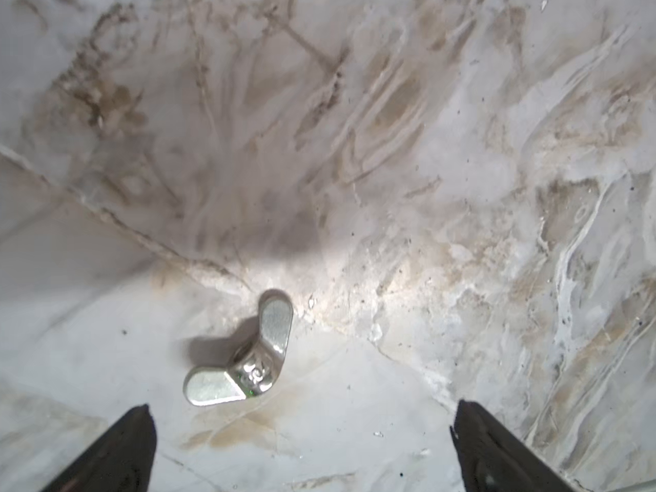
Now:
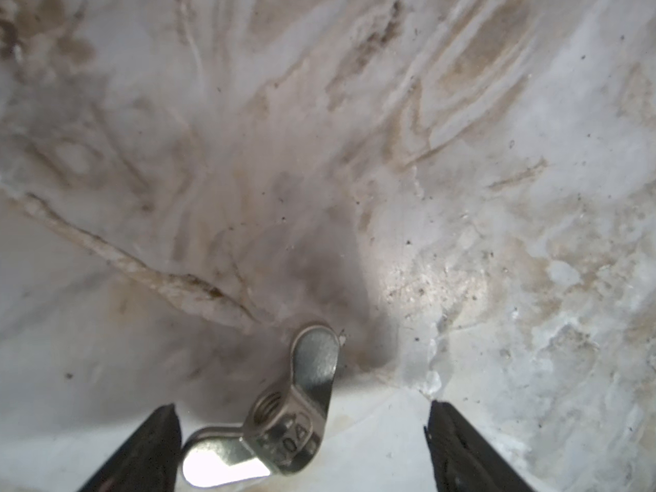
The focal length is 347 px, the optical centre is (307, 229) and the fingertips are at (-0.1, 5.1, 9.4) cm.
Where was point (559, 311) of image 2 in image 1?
[460, 279]
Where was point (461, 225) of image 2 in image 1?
[387, 221]
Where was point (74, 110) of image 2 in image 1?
[133, 155]
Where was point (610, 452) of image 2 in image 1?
[509, 384]
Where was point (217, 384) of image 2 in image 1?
[224, 335]
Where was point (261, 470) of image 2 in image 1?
[240, 394]
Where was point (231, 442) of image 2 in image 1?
[218, 374]
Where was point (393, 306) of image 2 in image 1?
[345, 278]
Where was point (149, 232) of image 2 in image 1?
[180, 232]
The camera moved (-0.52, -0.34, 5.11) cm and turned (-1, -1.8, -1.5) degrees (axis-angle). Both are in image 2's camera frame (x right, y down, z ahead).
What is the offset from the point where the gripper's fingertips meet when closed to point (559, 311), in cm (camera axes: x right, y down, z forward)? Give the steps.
Same point in image 1: (460, 279)
Lens distortion: small
Without the rotation = (460, 279) rotated by (1, 1.8, 1.5) degrees = (471, 278)
Shift in x = 471 - 559 = -88 px
Pixels from centre = 471 - 307 = 164 px
Depth = (focal length × move right - pixels from centre × move ahead) / shift = (347 × (-0.52) - 164 × 5.11) / (-88) = (-180.44 - 838.04) / (-88) = -1018.48 / (-88) = 11.6 cm
Right of the camera ≈ 8.5 cm
Down from the camera ≈ 2.6 cm
Offset = (right, down, depth) - fingertips = (8.5, 2.6, 11.6) - (-0.1, 5.1, 9.4) = (8.6, -2.5, 2.2) cm
Between the fingers? no
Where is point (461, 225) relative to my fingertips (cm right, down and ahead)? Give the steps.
Same point in image 1: (387, 221)
Lens distortion: small
Without the rotation = (387, 221) rotated by (1, 1.8, 1.5) degrees = (399, 217)
Shift in x = 399 - 461 = -62 px
Pixels from centre = 399 - 307 = 92 px
Depth = (focal length × move right - pixels from centre × move ahead) / shift = (347 × (-0.52) - 92 × 5.11) / (-62) = (-180.44 - 470.12) / (-62) = -650.56 / (-62) = 10.5 cm
Right of the camera = (x - centre x) × depth / focal length = (461 - 307) × 10.5 / 347 = 4.7 cm
Down from the camera = (y - centre y) × depth / focal length = (225 - 229) × 10.5 / 347 = -0.1 cm
Offset = (right, down, depth) - fingertips = (4.7, -0.1, 10.5) - (-0.1, 5.1, 9.4) = (4.8, -5.2, 1.1) cm
Between the fingers? no
